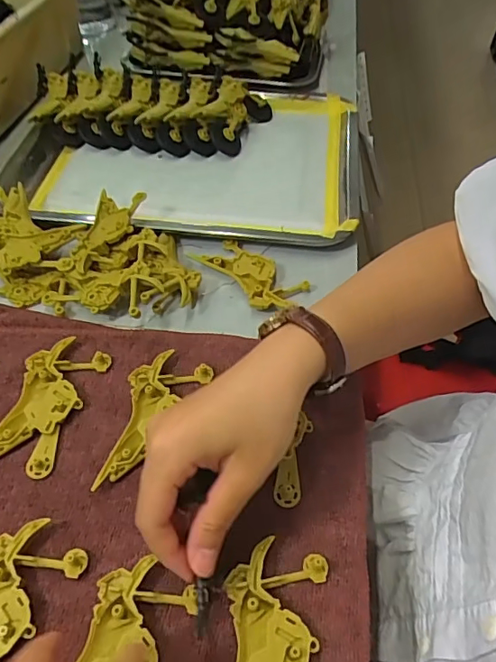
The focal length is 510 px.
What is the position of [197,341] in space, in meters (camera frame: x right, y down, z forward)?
(-0.038, 0.008, 0.388)

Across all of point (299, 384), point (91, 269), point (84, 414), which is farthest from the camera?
point (91, 269)

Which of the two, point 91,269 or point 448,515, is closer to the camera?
point 448,515

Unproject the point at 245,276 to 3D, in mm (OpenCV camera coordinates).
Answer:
(-2, -46, 427)

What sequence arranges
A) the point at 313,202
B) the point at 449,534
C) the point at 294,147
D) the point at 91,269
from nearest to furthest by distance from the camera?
1. the point at 449,534
2. the point at 91,269
3. the point at 313,202
4. the point at 294,147

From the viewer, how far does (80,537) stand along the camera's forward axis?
29.7cm

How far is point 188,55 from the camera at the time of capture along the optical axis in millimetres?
598

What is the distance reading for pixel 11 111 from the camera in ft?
1.811

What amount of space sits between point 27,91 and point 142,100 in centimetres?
14.0

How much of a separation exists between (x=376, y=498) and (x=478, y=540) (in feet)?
0.365

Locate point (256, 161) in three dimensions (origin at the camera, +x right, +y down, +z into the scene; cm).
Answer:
(0.9, -17.7, 53.0)

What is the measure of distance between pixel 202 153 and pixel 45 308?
0.785 feet

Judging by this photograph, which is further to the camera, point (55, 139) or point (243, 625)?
point (55, 139)

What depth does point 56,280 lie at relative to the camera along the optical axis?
417mm

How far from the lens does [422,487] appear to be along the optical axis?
35.5cm

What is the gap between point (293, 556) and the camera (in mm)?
288

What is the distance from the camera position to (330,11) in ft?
2.147

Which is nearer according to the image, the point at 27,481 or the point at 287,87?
the point at 27,481

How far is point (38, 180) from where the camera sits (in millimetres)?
529

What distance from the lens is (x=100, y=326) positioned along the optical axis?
0.397m

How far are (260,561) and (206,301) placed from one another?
21.1 centimetres

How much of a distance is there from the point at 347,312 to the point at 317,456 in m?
0.096

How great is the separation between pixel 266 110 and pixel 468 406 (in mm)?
392
